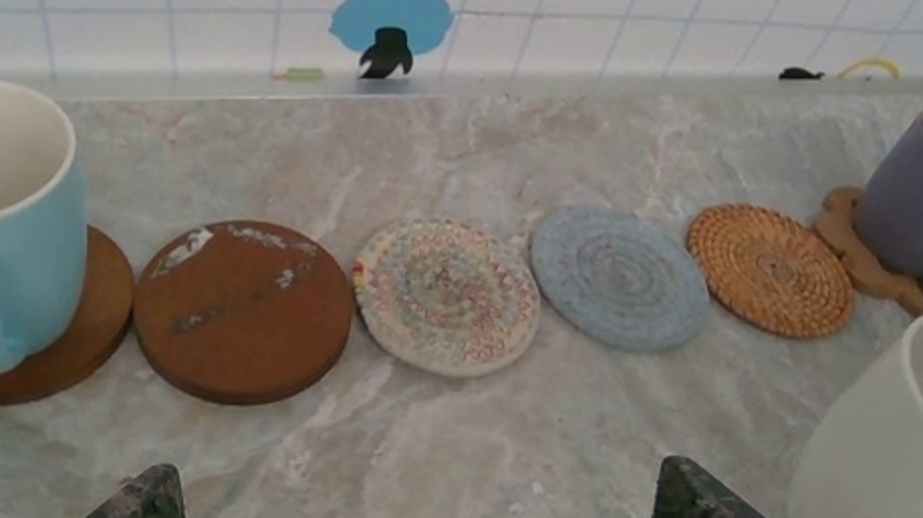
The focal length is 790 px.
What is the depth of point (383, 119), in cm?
53.8
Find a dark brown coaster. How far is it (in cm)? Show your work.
Pixel: (244, 307)
Edge pixels: (136, 313), (351, 313)
Size in pixels = 351 - 136 = 215 px
True size: about 10.6 cm
Distance = focal length * true size / size in pixels = 790 * 10.6 / 215 = 38.9 cm
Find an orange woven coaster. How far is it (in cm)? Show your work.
Pixel: (768, 269)
Edge pixels: (691, 223), (849, 317)
Size in pixels = sqrt((849 - 691)^2 + (317 - 223)^2) = 184 px
True size: about 10.8 cm
Distance = focal length * true size / size in pixels = 790 * 10.8 / 184 = 46.4 cm
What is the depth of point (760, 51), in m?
0.683
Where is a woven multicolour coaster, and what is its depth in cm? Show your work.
Pixel: (446, 297)
Edge pixels: (357, 298), (539, 298)
Size in pixels = 539 - 357 = 182 px
True size: about 10.2 cm
Distance = focal length * true size / size in pixels = 790 * 10.2 / 182 = 44.3 cm
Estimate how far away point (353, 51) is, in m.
0.585
